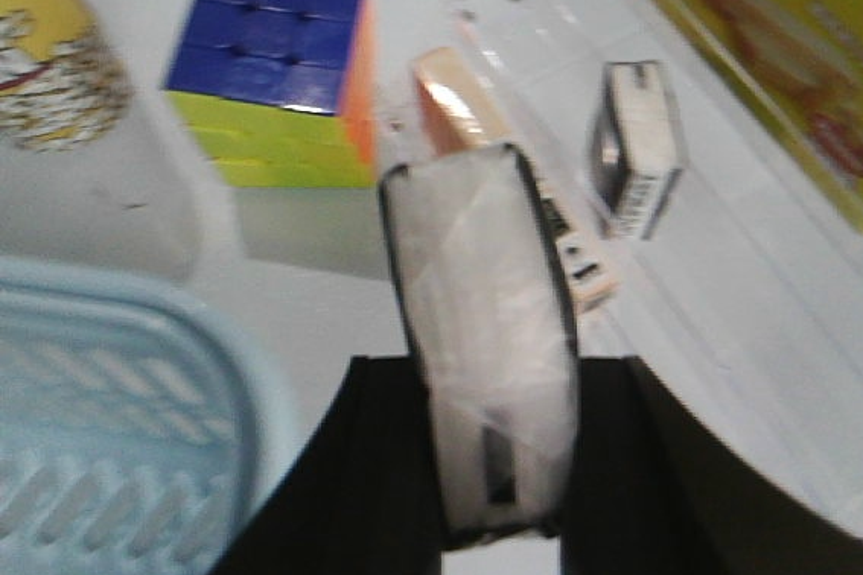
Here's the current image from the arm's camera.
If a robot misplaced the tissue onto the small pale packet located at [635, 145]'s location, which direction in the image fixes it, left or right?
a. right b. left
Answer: b.
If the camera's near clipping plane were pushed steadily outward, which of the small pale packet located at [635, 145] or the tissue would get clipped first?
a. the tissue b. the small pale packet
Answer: a.
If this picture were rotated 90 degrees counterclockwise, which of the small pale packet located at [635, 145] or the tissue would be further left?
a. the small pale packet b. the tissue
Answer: a.
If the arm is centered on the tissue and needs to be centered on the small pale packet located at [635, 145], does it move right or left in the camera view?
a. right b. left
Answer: a.
